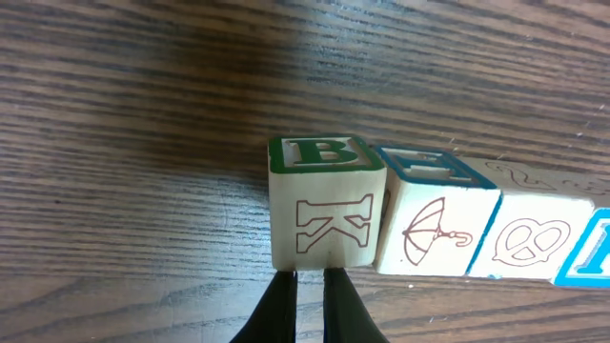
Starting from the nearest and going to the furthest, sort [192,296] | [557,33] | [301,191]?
[301,191], [557,33], [192,296]

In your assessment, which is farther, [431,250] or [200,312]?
[200,312]

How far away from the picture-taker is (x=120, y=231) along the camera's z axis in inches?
4.25

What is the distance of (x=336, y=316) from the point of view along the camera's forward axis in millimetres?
64

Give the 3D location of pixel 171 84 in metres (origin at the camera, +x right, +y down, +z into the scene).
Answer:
(-0.040, -0.026, 0.090)

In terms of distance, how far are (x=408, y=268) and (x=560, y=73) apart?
8.3 cm

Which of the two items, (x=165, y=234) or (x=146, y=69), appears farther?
(x=165, y=234)

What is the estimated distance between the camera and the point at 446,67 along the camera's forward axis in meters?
0.097

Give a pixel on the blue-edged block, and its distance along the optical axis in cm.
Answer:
(591,252), 9.4 cm

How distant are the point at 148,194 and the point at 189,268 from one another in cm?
3.3

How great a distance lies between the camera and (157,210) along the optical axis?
10.6cm

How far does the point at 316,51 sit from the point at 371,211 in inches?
1.93

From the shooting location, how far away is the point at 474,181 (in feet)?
0.280

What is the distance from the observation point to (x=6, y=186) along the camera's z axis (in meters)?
0.097

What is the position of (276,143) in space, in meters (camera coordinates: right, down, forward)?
(-0.009, -0.009, 0.096)

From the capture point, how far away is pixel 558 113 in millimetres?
108

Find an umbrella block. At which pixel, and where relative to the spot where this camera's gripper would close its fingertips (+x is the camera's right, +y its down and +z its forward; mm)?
(438, 229), offset (37, -18, -11)

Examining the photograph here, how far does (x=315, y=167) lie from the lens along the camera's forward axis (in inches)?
3.00

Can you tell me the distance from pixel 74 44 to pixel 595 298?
239mm

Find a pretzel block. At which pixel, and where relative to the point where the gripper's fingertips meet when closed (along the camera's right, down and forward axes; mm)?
(529, 239), offset (66, -14, -6)
